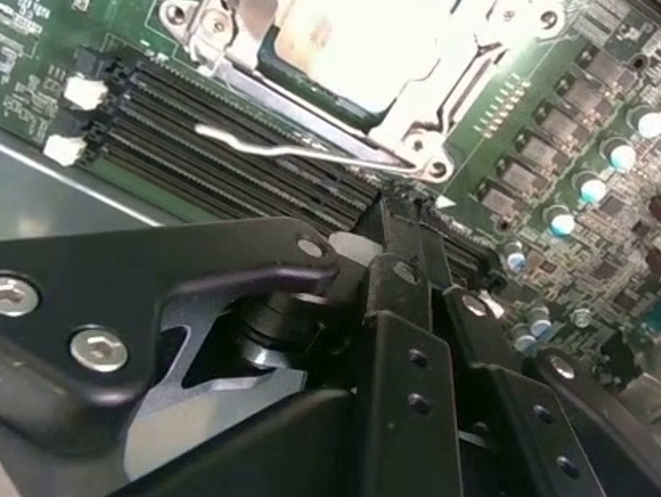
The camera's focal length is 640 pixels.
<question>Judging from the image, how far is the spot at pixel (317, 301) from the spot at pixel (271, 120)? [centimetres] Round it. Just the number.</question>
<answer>11</answer>
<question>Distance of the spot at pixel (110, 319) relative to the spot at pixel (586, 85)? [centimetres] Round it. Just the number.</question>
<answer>16</answer>
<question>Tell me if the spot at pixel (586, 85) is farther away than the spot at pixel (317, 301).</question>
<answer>yes</answer>
